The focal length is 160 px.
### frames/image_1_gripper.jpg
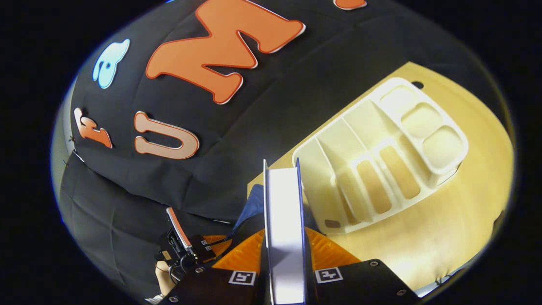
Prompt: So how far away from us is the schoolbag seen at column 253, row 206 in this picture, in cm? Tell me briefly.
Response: It's roughly 55.2 cm from the lens.

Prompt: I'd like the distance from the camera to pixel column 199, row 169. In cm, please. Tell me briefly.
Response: Depth: 69.6 cm.

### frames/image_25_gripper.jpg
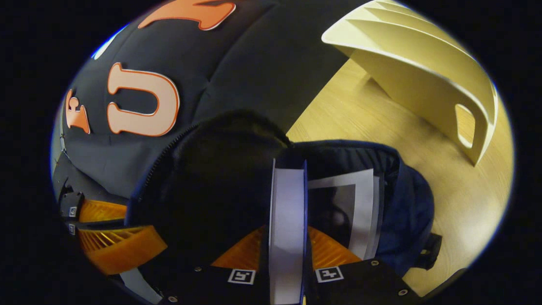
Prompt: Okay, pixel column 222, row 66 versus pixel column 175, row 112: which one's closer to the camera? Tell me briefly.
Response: Pixel column 222, row 66 is nearer the lens.

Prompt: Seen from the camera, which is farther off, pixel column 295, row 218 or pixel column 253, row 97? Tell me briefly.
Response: I think pixel column 253, row 97.

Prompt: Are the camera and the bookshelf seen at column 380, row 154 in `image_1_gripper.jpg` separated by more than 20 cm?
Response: Yes.

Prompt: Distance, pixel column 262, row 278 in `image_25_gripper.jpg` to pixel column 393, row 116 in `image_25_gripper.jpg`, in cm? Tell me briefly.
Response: roughly 31.1 cm

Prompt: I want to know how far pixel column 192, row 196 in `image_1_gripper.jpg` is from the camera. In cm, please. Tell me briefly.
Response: Looks like 77.3 cm.

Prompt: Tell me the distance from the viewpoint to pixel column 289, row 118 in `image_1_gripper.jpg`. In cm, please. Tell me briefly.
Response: Its depth is about 54.6 cm.

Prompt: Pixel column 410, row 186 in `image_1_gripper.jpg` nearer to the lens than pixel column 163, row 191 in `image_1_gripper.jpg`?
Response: Yes.

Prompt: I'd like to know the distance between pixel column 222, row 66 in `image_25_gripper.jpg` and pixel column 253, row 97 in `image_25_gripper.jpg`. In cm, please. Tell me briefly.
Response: Estimated: 13.8 cm.

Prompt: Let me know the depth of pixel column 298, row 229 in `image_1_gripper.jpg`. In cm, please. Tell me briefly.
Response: Depth: 10.8 cm.

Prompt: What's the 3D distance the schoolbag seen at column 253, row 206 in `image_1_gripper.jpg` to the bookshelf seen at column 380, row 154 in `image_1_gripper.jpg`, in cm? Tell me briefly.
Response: That's roughly 47.4 cm.

